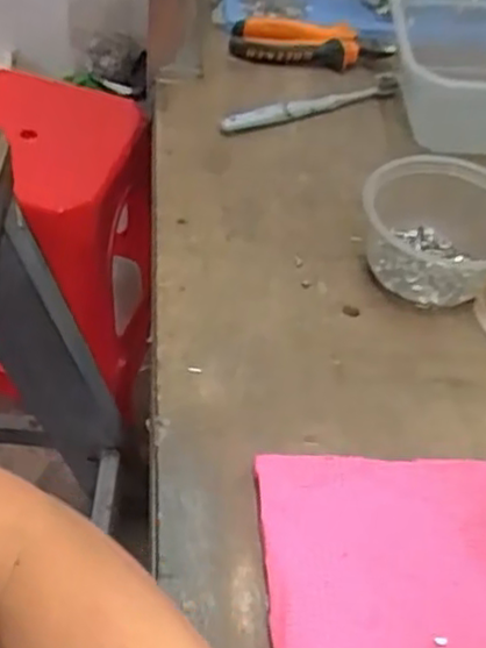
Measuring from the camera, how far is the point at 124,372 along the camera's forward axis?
4.025 ft

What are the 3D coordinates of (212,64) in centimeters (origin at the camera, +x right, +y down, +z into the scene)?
(-3.1, -23.4, 76.5)

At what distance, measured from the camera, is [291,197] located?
63.6 cm

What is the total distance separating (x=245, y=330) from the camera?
1.779 ft

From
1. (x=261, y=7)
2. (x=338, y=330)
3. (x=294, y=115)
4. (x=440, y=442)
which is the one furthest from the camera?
(x=261, y=7)

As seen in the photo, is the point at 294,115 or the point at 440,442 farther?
the point at 294,115

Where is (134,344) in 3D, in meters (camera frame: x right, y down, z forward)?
(-0.172, 0.035, 1.238)

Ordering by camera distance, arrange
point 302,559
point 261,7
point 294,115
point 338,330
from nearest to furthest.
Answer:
1. point 302,559
2. point 338,330
3. point 294,115
4. point 261,7

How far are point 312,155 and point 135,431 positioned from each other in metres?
0.630

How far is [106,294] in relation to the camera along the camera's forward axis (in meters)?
1.164

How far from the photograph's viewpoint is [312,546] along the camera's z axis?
1.388ft

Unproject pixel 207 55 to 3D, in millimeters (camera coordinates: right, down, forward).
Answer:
(-35, -245, 772)

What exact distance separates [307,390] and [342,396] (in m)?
0.023

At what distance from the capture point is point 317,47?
2.475 ft

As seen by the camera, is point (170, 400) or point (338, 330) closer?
point (170, 400)

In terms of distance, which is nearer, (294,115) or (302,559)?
(302,559)

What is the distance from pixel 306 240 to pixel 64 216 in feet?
1.597

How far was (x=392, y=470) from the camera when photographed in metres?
0.465

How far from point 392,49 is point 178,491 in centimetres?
49.8

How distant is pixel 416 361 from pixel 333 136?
0.802ft

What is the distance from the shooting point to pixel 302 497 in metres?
0.443

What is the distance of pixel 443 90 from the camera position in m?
0.644

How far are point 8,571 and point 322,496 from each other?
199mm
